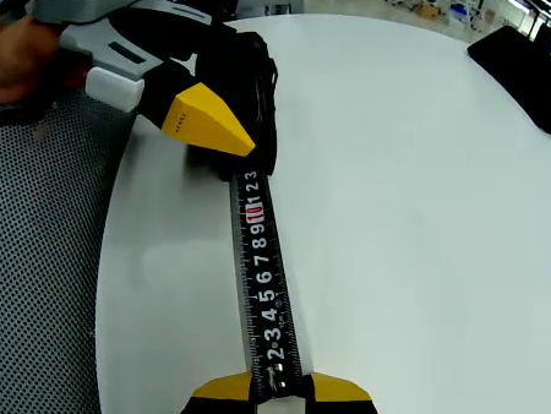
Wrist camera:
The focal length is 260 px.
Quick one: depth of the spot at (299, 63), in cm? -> Approximately 26.5 centimetres.
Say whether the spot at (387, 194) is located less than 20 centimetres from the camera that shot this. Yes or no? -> Yes.
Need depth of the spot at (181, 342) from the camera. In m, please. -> 0.125 metres or so.
